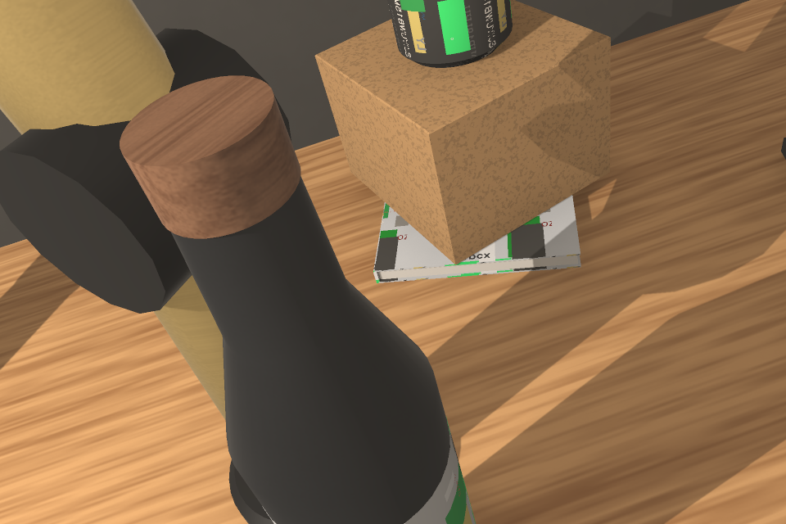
1. Please tell me the depth of the box seen at 475,127 as seen from the camera. Tell me briefly.
35.6 cm, roughly.
2. What's the range from the camera to the bottle seen at 293,322? Tell me briefly.
Maybe 14.8 cm.
3. Does the point at 41,195 or the point at 320,50 sit farther from the camera? Tell me briefly.
The point at 320,50 is the farther one.
